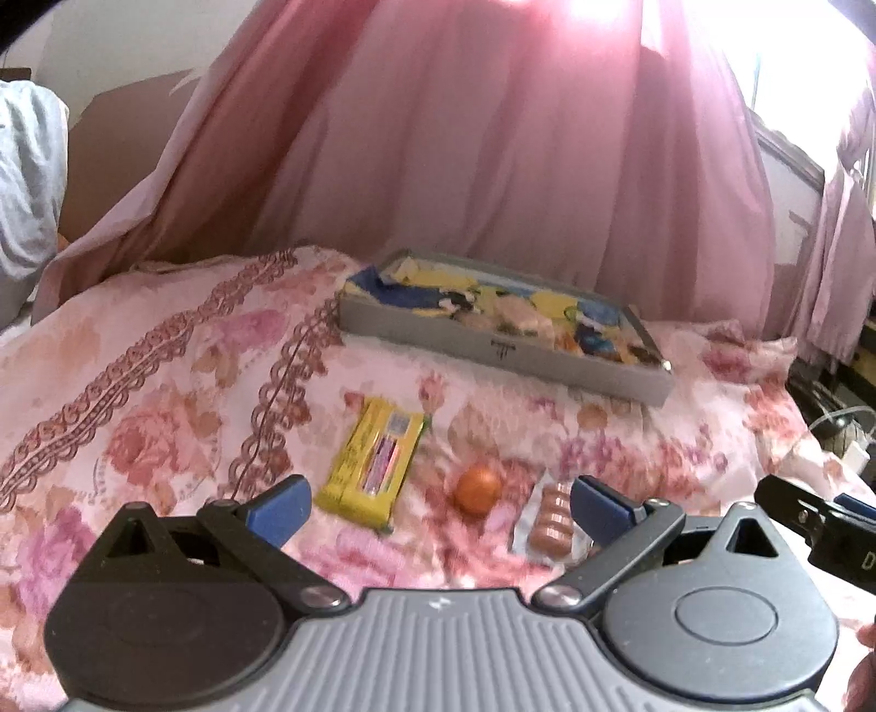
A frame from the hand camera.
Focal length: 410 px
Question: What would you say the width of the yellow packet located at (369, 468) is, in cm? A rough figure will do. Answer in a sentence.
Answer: The real-world width of the yellow packet located at (369, 468) is close to 5 cm.

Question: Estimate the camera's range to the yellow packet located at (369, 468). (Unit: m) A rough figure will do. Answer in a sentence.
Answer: The yellow packet located at (369, 468) is at a depth of 0.29 m.

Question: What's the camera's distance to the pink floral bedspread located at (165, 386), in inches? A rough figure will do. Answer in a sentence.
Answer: The pink floral bedspread located at (165, 386) has a depth from the camera of 12 in.

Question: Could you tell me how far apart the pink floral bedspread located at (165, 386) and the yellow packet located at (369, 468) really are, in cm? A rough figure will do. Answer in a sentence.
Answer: The direct distance between the pink floral bedspread located at (165, 386) and the yellow packet located at (369, 468) works out to 20 cm.

